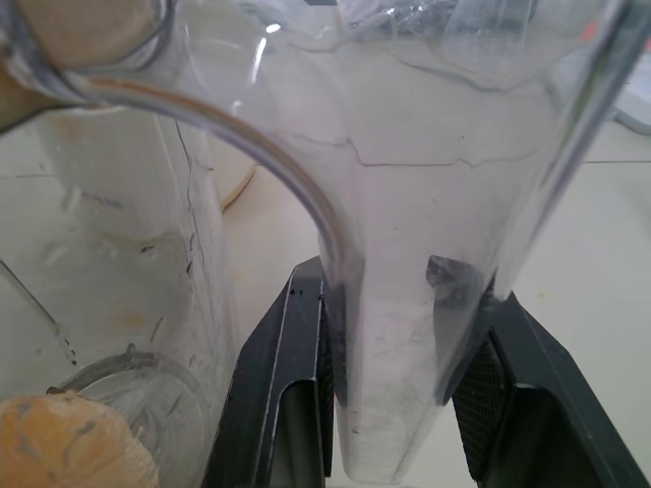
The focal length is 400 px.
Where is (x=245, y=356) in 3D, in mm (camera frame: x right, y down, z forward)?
(-12, 17, 63)

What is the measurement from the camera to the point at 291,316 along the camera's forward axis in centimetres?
6.9

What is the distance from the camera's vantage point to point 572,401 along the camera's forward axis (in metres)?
0.06

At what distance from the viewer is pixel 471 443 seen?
0.231ft

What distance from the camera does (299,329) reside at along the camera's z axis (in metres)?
0.07

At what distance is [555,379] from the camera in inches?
2.40

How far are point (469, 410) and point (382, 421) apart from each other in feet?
0.06

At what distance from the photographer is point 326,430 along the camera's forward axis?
0.07 meters

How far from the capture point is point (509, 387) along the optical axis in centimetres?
6.1

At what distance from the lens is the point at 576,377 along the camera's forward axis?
0.06 metres

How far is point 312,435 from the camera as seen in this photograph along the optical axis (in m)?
0.07

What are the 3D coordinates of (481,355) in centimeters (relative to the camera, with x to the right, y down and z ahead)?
(2.7, 1.9, 6.8)

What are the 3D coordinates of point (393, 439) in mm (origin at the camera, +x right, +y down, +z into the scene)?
(15, 40, 83)
